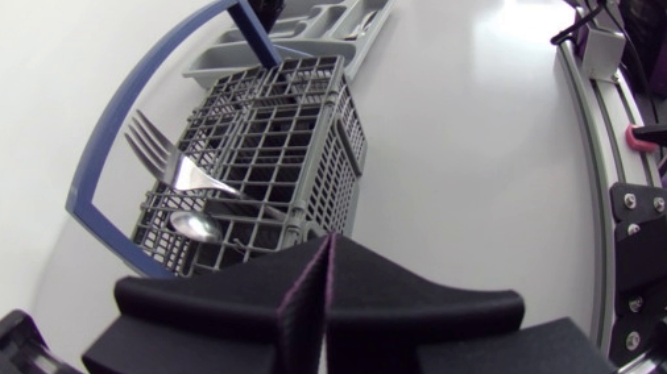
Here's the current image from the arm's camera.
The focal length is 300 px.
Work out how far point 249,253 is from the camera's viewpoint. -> 17.4 cm.
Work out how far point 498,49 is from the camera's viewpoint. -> 36.7 cm.
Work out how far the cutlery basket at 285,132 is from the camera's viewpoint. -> 21.7 cm.
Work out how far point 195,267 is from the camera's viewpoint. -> 18.1 cm.
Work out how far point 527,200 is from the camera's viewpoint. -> 24.5 cm.
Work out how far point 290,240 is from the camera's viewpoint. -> 18.1 cm.
